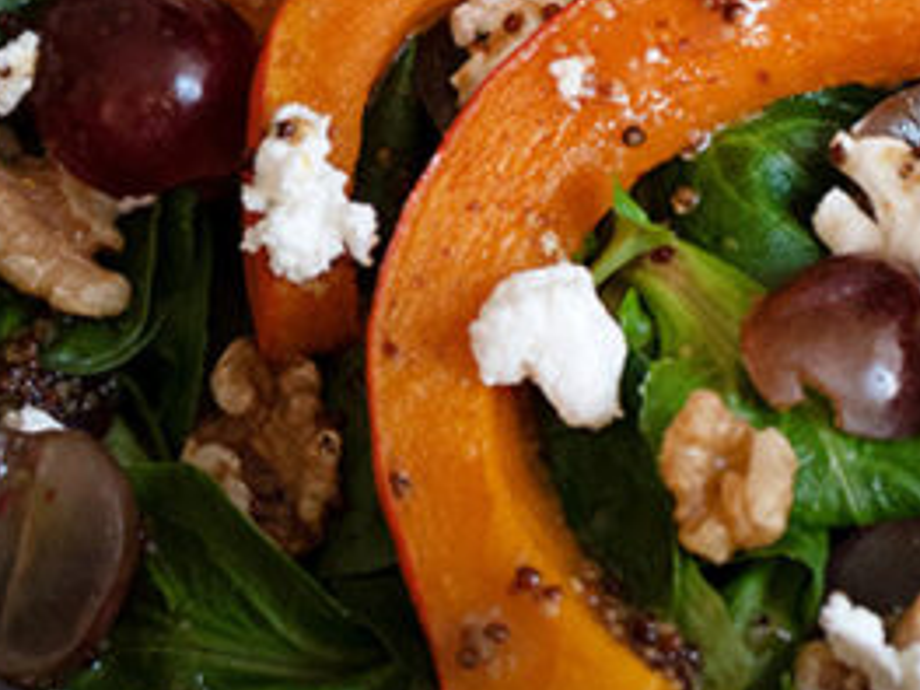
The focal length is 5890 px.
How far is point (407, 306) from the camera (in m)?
0.574
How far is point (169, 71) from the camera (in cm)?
59.1
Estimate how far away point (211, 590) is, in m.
0.578
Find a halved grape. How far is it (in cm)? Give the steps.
Location: (26, 551)
Endpoints: (12, 684), (47, 425)
Size in pixels = √((47 - 12)² + (684 - 425)²) = 261 px
True size ≈ 2.5 cm
Depth = focal length · true size / size in pixels = 5890 · 2.5 / 261 = 56.4 cm
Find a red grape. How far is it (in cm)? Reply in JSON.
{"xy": [141, 82], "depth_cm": 59.1}
